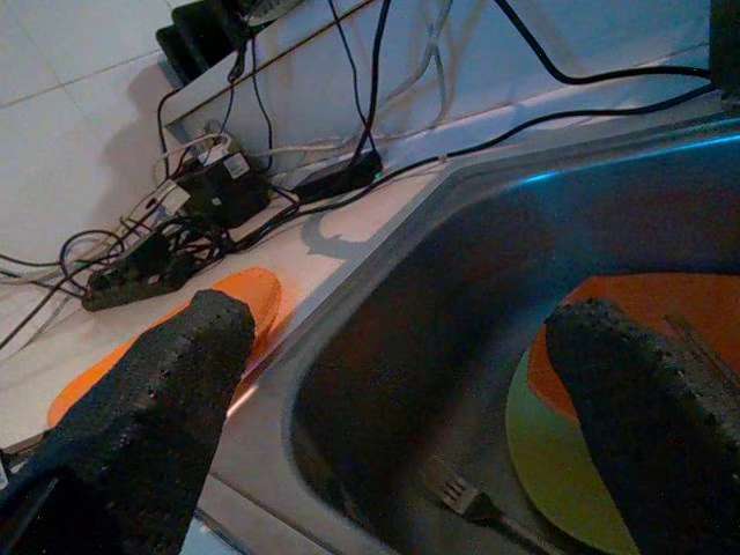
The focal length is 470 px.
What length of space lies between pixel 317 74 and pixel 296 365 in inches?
17.44

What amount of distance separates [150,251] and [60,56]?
0.455 meters

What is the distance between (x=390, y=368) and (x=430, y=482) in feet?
0.341

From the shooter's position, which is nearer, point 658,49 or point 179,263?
point 658,49

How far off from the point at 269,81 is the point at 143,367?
0.701 meters

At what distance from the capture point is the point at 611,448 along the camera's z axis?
0.268 feet

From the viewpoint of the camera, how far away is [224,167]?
0.776m

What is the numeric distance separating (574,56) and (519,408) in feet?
1.107

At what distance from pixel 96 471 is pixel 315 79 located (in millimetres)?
646

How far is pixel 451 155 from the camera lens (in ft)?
1.862

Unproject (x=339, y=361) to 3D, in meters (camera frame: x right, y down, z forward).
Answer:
(-0.025, 0.069, 0.357)

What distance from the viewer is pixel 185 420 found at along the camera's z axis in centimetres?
7.2

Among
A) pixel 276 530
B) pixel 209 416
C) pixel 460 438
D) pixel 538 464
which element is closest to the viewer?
pixel 209 416

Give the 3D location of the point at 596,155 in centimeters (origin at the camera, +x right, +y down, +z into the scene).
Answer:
(19.9, -10.3, 40.6)

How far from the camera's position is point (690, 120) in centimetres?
36.9

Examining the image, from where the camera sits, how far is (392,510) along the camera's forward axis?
37.4 centimetres

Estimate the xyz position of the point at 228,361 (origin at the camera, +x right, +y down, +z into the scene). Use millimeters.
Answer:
(-27, 17, 88)

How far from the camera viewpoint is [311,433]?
1.004ft

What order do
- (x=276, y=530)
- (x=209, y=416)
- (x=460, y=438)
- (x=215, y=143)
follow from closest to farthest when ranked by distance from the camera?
1. (x=209, y=416)
2. (x=276, y=530)
3. (x=460, y=438)
4. (x=215, y=143)

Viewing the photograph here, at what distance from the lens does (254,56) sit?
0.659 m

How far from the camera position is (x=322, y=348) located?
1.150 feet

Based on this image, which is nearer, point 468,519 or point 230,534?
point 230,534

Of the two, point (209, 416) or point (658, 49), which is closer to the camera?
point (209, 416)
